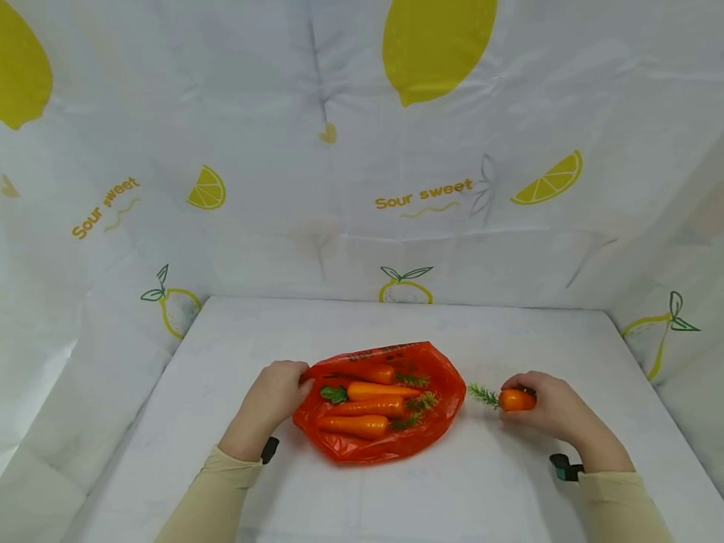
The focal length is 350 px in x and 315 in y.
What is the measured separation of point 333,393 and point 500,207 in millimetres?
496

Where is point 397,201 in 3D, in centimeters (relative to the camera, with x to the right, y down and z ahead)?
(6.4, -13.9, 63.5)

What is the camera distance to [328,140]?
22.29 inches

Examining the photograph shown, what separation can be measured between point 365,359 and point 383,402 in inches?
3.77

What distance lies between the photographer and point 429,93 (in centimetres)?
49.2

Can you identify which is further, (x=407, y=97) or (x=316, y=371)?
(x=316, y=371)

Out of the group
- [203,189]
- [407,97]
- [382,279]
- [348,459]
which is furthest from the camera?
[382,279]

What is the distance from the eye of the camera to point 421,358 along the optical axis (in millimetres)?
680

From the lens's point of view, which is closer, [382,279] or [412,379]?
[412,379]

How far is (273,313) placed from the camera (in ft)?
2.869

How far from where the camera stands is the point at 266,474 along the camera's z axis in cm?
59.7

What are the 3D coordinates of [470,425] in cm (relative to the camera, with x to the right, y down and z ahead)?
(19.6, 31.0, 64.5)

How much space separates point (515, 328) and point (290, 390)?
55.0cm

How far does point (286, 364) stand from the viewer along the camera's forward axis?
1.885 ft

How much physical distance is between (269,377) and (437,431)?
0.298m

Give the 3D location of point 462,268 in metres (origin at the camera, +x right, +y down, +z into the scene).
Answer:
(0.219, -0.007, 0.782)

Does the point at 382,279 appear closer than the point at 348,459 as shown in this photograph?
No

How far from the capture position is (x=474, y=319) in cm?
85.6

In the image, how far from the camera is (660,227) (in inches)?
25.40

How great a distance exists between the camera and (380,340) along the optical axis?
31.88 inches

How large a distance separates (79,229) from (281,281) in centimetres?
41.3

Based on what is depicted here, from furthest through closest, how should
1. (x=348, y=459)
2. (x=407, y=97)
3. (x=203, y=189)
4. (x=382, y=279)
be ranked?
(x=382, y=279), (x=203, y=189), (x=348, y=459), (x=407, y=97)

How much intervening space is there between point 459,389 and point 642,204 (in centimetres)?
47.5
